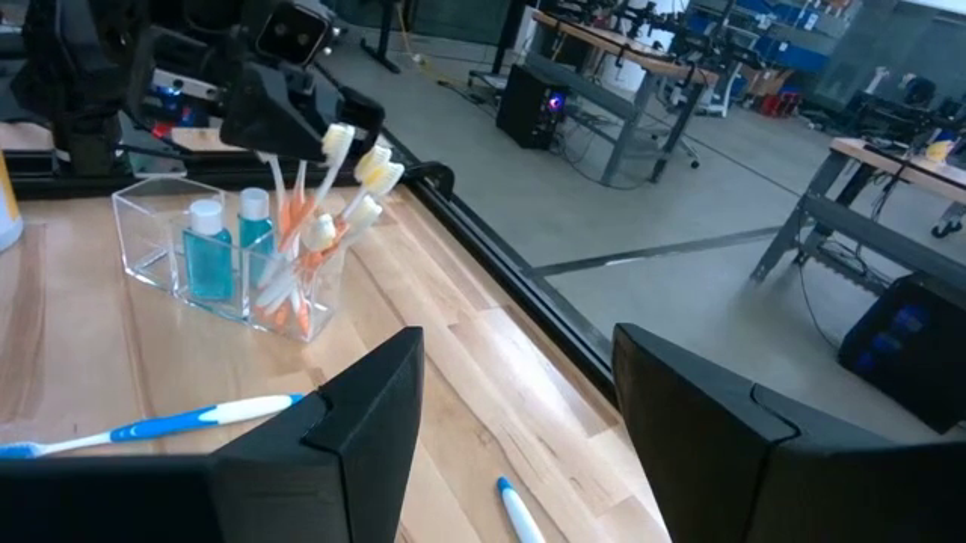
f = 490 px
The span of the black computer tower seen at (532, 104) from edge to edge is 46.9 centimeters.
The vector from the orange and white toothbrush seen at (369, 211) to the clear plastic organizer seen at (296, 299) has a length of 11.5 centimeters.
